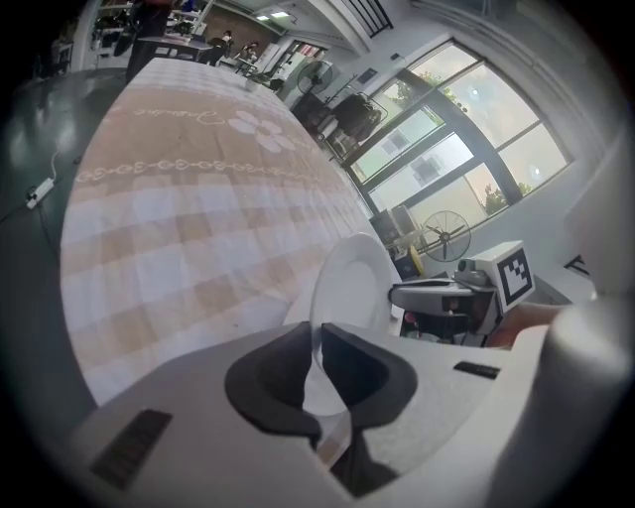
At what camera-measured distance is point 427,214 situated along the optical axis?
2.418 meters

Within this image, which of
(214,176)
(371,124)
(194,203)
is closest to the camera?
(194,203)

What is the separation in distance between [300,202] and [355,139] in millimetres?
3506

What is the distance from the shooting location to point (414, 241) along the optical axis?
2184 millimetres

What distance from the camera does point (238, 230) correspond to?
5.97 inches

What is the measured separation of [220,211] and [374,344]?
18.1 cm

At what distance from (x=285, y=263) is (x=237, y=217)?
7.7 centimetres

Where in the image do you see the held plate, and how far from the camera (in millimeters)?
(347,289), 141 millimeters

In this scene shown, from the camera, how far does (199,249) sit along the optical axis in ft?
0.383

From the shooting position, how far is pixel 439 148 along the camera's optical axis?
2.004m

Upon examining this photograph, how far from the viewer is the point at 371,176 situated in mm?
2969

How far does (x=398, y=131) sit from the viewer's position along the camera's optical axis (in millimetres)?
2373

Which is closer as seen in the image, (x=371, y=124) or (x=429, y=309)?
(x=429, y=309)

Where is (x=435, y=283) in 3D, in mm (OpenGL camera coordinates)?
(187, -52, -190)

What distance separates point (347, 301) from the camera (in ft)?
0.461

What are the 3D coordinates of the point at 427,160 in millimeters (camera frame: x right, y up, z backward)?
(2179, 1725, -2205)

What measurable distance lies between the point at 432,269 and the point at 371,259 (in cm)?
277.9

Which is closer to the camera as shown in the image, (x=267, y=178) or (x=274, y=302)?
(x=274, y=302)
